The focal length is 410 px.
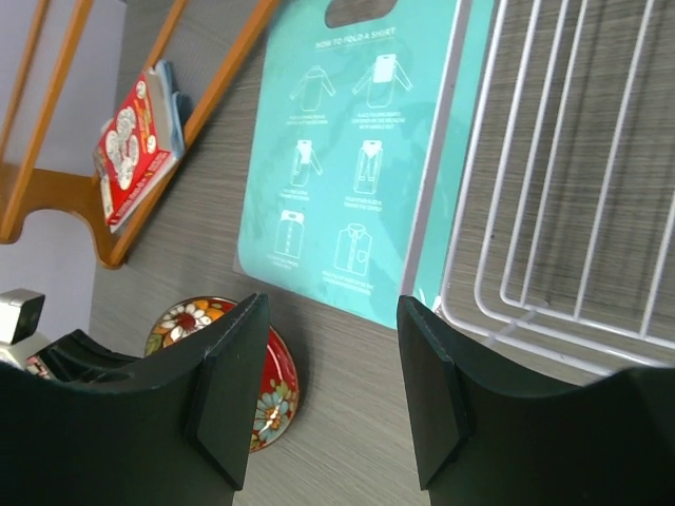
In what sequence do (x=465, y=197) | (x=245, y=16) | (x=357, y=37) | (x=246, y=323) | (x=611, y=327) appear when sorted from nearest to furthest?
(x=246, y=323)
(x=611, y=327)
(x=465, y=197)
(x=357, y=37)
(x=245, y=16)

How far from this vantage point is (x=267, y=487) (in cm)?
41.9

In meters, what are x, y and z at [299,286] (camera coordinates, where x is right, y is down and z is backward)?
(-0.039, 0.032, -0.399)

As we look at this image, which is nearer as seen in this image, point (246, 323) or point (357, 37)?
point (246, 323)

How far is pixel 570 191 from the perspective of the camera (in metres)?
0.249

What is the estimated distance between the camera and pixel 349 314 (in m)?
0.357

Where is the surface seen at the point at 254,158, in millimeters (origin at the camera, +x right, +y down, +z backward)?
(-92, -103, -452)

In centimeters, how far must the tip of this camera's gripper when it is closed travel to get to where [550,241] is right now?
17.2

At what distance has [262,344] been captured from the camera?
0.442 ft

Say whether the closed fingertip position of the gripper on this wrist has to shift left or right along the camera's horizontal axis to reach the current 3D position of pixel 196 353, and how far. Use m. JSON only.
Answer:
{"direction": "left", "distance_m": 0.027}

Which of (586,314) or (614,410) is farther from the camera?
(586,314)

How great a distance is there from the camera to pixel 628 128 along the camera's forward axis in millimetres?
231

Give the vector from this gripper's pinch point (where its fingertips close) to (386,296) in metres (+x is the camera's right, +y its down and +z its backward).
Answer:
(0.041, 0.018, -0.184)

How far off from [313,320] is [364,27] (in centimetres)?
26.5

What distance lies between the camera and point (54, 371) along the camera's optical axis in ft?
1.185

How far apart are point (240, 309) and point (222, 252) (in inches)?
14.89

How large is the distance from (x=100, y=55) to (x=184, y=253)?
411 mm

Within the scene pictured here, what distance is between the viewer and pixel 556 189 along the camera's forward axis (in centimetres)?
25.4

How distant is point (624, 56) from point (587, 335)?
0.530 feet

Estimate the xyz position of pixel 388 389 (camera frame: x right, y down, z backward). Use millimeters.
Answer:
(39, 109, -329)

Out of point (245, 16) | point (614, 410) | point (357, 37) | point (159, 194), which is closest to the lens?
point (614, 410)

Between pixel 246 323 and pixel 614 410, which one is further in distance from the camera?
pixel 246 323

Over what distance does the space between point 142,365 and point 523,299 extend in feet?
0.785

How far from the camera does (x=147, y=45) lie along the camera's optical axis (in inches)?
24.94

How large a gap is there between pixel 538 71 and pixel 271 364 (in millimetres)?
305

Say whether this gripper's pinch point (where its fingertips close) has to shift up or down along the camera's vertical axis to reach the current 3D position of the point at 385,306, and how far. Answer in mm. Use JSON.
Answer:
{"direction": "down", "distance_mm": 25}

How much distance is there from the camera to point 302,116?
405 mm
